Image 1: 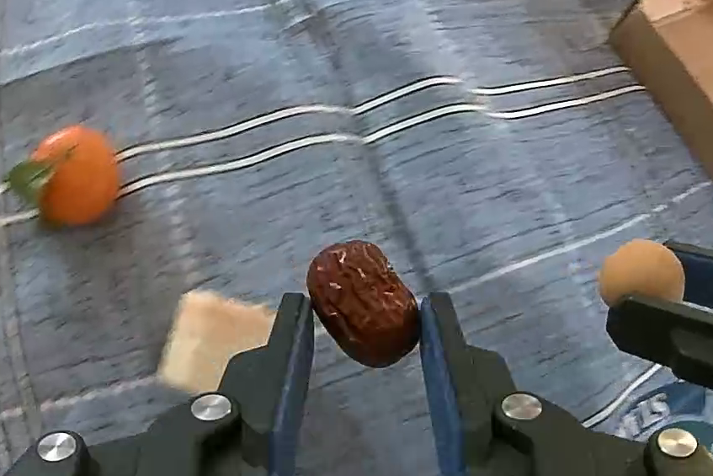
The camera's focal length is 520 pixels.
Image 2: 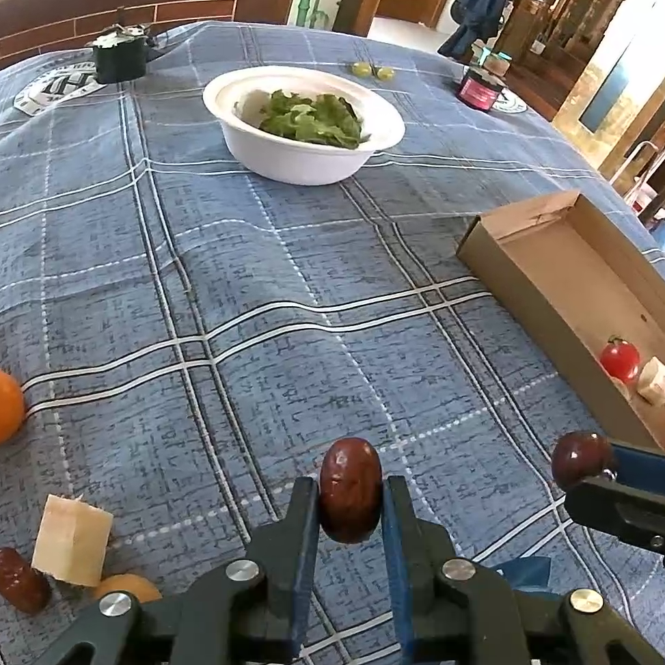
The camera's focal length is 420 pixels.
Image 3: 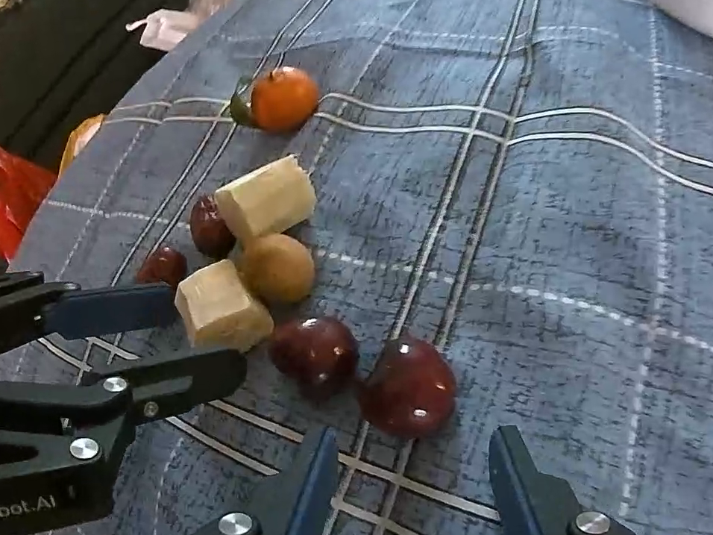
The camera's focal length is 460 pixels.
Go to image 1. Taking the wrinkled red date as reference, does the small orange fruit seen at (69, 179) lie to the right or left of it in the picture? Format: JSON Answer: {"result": "left"}
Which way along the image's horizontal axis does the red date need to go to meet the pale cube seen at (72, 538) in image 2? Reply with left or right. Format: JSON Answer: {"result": "left"}
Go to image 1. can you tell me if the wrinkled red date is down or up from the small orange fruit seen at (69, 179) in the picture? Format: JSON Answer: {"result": "down"}
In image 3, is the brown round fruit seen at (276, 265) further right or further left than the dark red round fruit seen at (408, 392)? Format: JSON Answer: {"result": "left"}
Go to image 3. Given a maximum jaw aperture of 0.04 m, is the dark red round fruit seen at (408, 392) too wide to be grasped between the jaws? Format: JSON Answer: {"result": false}
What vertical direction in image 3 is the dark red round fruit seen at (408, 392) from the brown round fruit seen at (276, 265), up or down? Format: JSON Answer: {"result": "down"}
